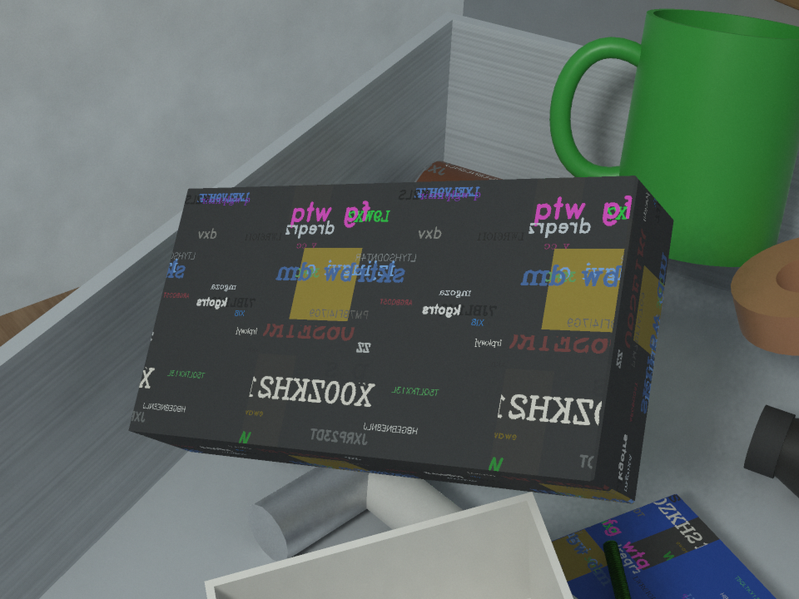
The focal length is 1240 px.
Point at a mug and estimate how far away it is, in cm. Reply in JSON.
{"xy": [702, 126], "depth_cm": 54.0}
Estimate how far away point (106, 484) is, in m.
0.513
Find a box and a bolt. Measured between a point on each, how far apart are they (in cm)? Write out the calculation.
Box: pixel (416, 330), depth ≈ 38.9 cm
Bolt: pixel (616, 570), depth ≈ 47.7 cm
Gap across the image ≈ 12.2 cm
Depth gap = 47.7 − 38.9 = 8.8 cm
Distance = √(gap across the image² + depth gap²) = √(12.2² + 8.8²) = 15.0 cm
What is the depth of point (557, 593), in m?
0.374
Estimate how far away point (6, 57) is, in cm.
76.0
